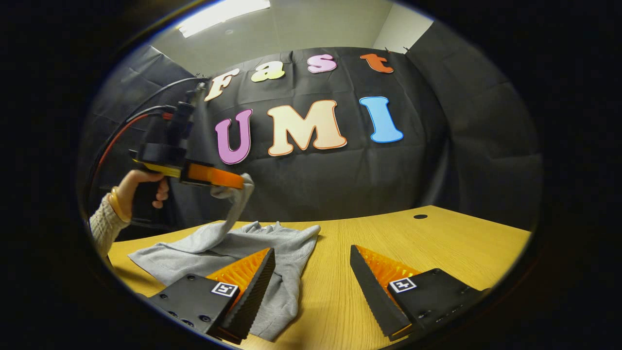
[request] Guess how far pixel [282, 147] is from the lens. Report lengths in cm. Roughly is fine. Tell me briefly.
[reply] 73 cm.
[request] Judge whether pixel [403, 233] lies more than 24 cm away from the camera. Reply YES or NO.
[reply] YES
[request] What's the z-distance of pixel [249, 278] from the camera, in cm? Roughly is fine. Tell me briefly.
[reply] The camera is 8 cm from pixel [249, 278].
[request] Camera-to-pixel [355, 67] range, in cm? Roughly is fine. Tell me briefly.
[reply] It's roughly 69 cm from the lens.
[request] What's the range from the camera to pixel [284, 220], in cm? Roughly is fine. Tell me briefly.
[reply] It's about 73 cm away.
[request] How long would a straight line from pixel [249, 278] to pixel [337, 75] be, in cm? Roughly is fine. Tell me briefly.
[reply] 101 cm
